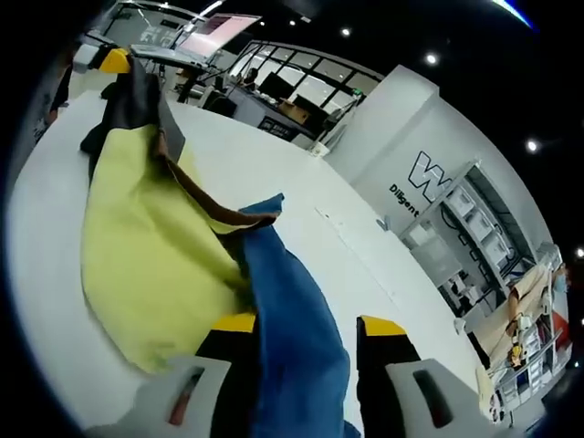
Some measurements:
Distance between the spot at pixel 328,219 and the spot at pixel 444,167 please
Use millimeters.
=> 2506
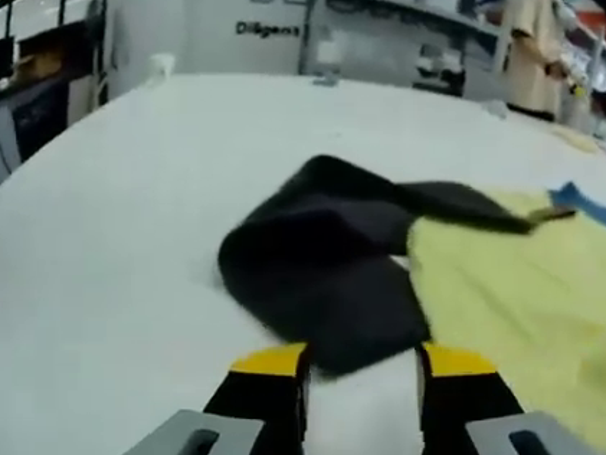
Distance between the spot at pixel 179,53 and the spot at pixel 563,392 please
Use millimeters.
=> 2564
